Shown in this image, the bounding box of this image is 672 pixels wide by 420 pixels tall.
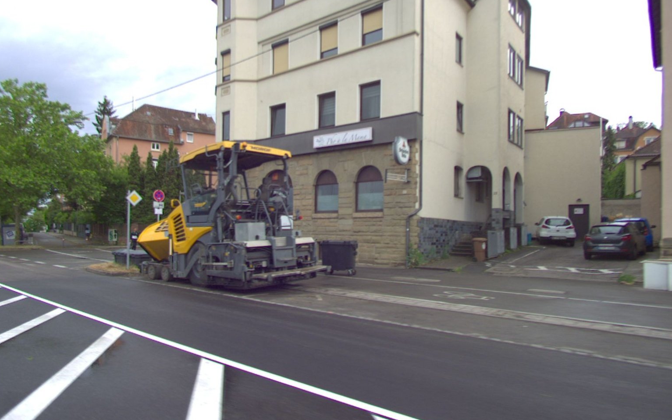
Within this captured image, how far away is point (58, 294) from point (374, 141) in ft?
41.8

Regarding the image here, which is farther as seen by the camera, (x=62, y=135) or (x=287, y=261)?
(x=62, y=135)

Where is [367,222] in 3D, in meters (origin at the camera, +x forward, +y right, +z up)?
(18.74, 1.30, -0.52)

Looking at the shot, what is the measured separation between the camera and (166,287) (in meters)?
11.6

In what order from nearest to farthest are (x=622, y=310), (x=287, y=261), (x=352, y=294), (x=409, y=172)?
(x=622, y=310) → (x=352, y=294) → (x=287, y=261) → (x=409, y=172)

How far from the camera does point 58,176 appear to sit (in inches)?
1321

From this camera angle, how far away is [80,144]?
36.3m

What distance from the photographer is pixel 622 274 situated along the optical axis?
14.4 metres

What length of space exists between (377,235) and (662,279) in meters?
9.22

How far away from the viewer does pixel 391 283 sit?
12.9 metres

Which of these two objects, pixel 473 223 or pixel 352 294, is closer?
pixel 352 294

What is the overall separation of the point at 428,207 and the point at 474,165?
491 cm

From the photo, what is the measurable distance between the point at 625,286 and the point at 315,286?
830cm

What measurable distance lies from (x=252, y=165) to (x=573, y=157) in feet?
73.6

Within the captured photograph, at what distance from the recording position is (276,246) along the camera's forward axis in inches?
442

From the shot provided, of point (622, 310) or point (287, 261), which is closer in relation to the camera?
point (622, 310)

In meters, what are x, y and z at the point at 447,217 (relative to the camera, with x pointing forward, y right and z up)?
(20.35, 5.00, -0.34)

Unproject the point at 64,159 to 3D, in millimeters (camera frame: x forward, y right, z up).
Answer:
(31899, -20755, 3742)

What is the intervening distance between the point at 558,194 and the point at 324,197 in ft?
54.0

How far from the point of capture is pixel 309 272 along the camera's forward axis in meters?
11.2

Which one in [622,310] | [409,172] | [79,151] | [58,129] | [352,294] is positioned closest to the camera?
[622,310]

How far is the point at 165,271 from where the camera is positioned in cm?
1291

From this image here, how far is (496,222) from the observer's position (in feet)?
70.0
